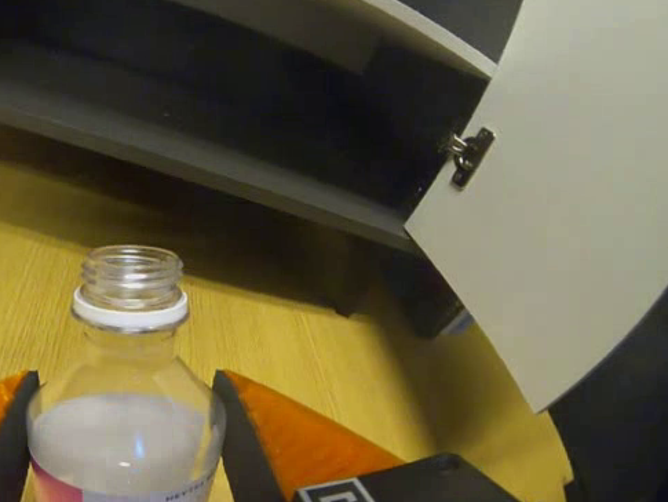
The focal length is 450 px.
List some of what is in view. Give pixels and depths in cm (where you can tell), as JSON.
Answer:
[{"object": "clear capless bottle", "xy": [126, 469]}, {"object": "grey cabinet", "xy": [211, 123], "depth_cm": 39.2}]

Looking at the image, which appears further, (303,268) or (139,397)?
(303,268)

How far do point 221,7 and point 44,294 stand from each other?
0.441m

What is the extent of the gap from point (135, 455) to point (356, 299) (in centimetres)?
38.4

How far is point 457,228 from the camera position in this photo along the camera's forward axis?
364mm

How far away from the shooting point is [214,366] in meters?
0.317

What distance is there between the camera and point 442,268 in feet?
1.196

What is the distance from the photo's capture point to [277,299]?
0.426m

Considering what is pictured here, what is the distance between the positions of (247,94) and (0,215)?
0.354 metres

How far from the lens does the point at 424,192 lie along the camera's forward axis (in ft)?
1.353

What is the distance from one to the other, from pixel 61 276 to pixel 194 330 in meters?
0.118

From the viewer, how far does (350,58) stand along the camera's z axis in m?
0.565

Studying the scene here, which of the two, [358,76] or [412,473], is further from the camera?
[358,76]

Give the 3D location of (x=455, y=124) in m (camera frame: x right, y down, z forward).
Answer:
(0.125, -0.124, 0.398)

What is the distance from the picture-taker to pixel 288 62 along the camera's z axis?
52.7cm

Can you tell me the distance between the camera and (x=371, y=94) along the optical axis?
54.1 centimetres

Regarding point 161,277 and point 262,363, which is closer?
point 161,277

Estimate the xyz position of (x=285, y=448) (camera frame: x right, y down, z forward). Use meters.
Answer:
(-0.007, 0.059, 0.108)
